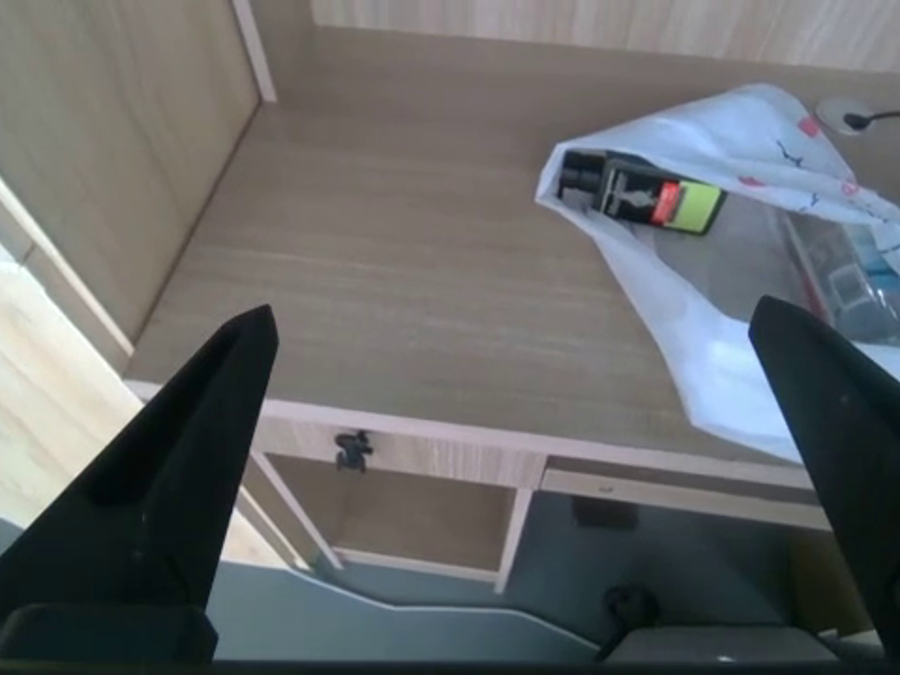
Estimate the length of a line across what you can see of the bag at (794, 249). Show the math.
Actual size ≈ 18.6 cm
Edge pixels: (658, 344), (876, 193)
Size in pixels = √((876 - 658)² + (344 - 193)²) = 265 px
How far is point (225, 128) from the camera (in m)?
0.531
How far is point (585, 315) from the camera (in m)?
0.456
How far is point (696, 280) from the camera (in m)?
0.468
